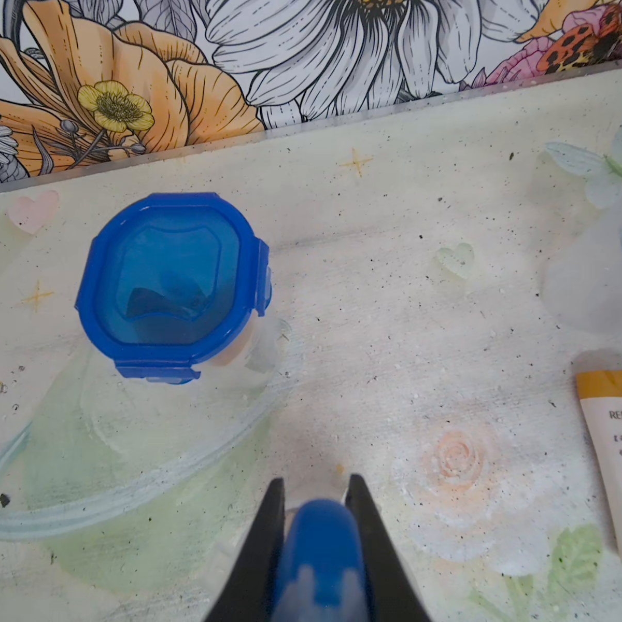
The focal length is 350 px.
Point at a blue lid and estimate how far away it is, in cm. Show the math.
Position in the image: (173, 288)
Opposite edges: (100, 350), (241, 215)
Size in pixels = √((241 - 100)² + (350 - 215)²) = 195 px
True size ≈ 8.4 cm
Depth = focal length × true size / size in pixels = 350 × 8.4 / 195 = 15.1 cm
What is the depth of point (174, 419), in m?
0.280
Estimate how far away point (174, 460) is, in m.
0.269
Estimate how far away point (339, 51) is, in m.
0.341
